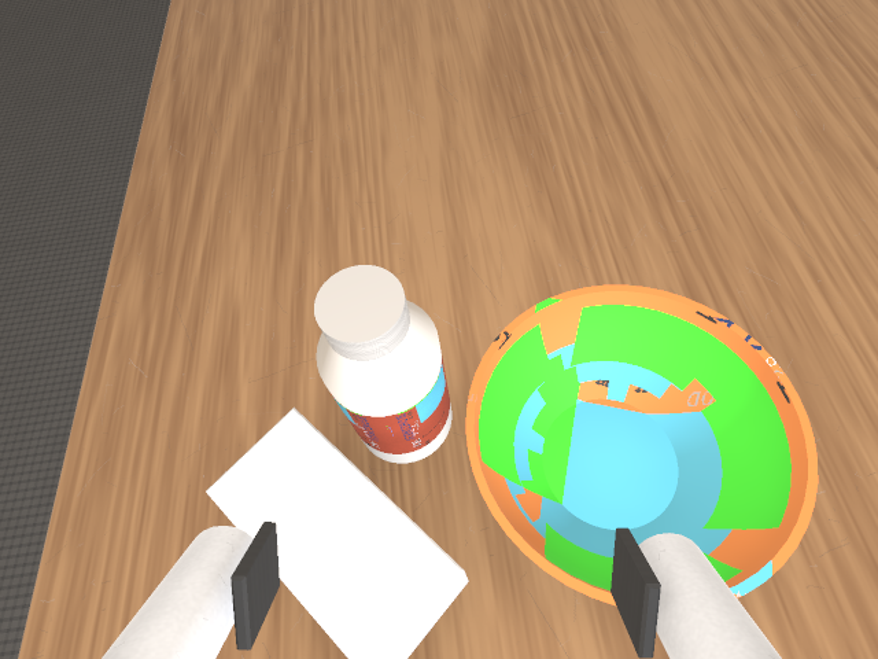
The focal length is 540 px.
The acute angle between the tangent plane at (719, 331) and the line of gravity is 12°.
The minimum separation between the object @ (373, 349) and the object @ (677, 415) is 1.2 cm.
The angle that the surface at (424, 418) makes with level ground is 90°.
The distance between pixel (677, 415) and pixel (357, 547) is 15.2 cm.
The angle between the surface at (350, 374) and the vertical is 27°.
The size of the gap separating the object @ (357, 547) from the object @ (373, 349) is 1.2 cm.
